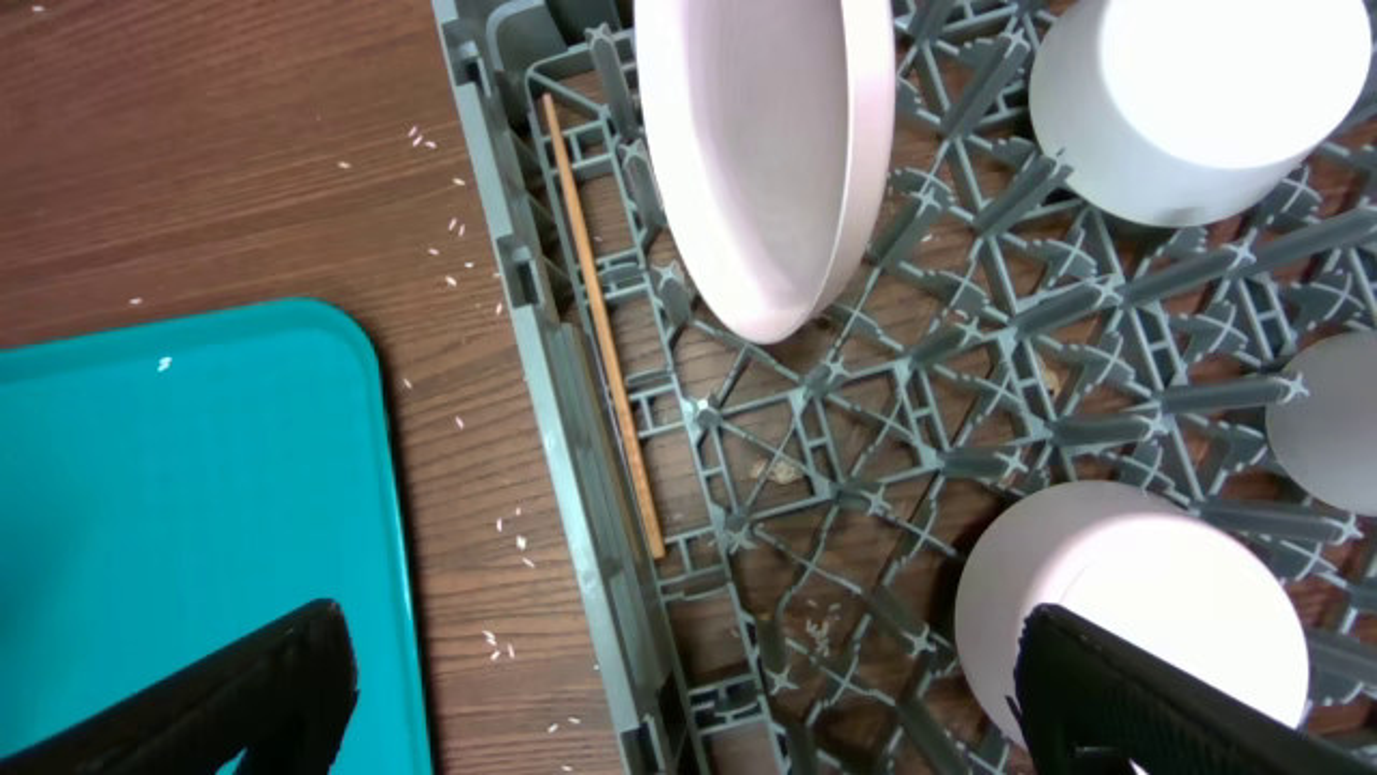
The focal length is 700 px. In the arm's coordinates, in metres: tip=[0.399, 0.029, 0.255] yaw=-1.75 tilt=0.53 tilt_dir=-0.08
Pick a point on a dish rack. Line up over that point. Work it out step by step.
Dish rack: at (1048, 345)
Going straight down, the gripper lands at: (714, 505)
Gap right in the image: about 0.161 m
Gap up in the image: about 0.077 m
Image right, in the arm's axes = (cos(yaw), sin(yaw)) = (cos(-1.75), sin(-1.75)) = (-0.178, -0.984)
Image up, in the arm's axes = (-sin(yaw), cos(yaw)) = (0.984, -0.178)
Move = gap right * image right + gap up * image up = 0.161 * (-0.178, -0.984) + 0.077 * (0.984, -0.178) = (0.047, -0.172) m
Goal = tip + move = (0.399, 0.029) + (0.047, -0.172) = (0.446, -0.143) m
Distance to move = sqrt(0.047^2 + (-0.172)^2) = 0.178 m
Already lined up (within 0.02 m)? 0.178 >= 0.02, so no
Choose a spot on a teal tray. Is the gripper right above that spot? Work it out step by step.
Teal tray: at (199, 487)
Going straight down, the gripper lands at: (714, 505)
Gap right in the image: about -0.277 m
Gap up in the image: about 0.005 m
Image right, in the arm's axes = (cos(yaw), sin(yaw)) = (cos(-1.75), sin(-1.75)) = (-0.178, -0.984)
Image up, in the arm's axes = (-sin(yaw), cos(yaw)) = (0.984, -0.178)
Move = gap right * image right + gap up * image up = -0.277 * (-0.178, -0.984) + 0.005 * (0.984, -0.178) = (0.054, 0.272) m
Goal = tip + move = (0.399, 0.029) + (0.054, 0.272) = (0.453, 0.301) m
Distance to move = sqrt(0.054^2 + 0.272^2) = 0.277 m
Lined up (within 0.02 m)? 0.277 >= 0.02, so no
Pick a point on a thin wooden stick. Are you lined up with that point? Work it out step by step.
Thin wooden stick: at (551, 119)
Going straight down, the gripper lands at: (714, 505)
Gap right in the image: about -0.083 m
Gap up in the image: about 0.194 m
Image right, in the arm's axes = (cos(yaw), sin(yaw)) = (cos(-1.75), sin(-1.75)) = (-0.178, -0.984)
Image up, in the arm's axes = (-sin(yaw), cos(yaw)) = (0.984, -0.178)
Move = gap right * image right + gap up * image up = -0.083 * (-0.178, -0.984) + 0.194 * (0.984, -0.178) = (0.206, 0.047) m
Goal = tip + move = (0.399, 0.029) + (0.206, 0.047) = (0.605, 0.076) m
Distance to move = sqrt(0.206^2 + 0.047^2) = 0.211 m
Lined up (within 0.02 m)? 0.211 >= 0.02, so no
